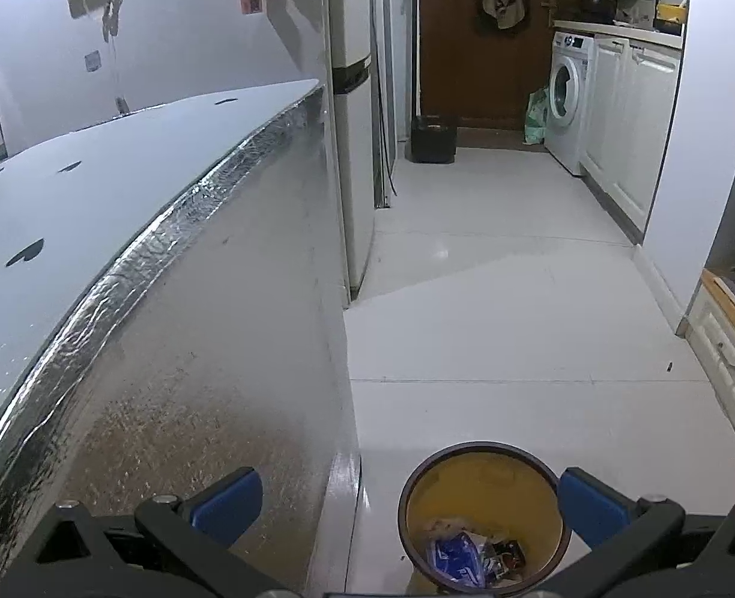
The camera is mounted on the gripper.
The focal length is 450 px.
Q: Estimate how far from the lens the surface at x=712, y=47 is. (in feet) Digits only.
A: 2.8
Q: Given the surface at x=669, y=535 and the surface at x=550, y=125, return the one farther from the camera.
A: surface at x=550, y=125
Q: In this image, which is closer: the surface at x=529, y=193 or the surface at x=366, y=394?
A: surface at x=366, y=394
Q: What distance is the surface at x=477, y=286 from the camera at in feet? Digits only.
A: 4.7
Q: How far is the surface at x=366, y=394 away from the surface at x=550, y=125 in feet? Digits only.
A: 7.5
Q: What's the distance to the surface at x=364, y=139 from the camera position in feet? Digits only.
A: 4.5
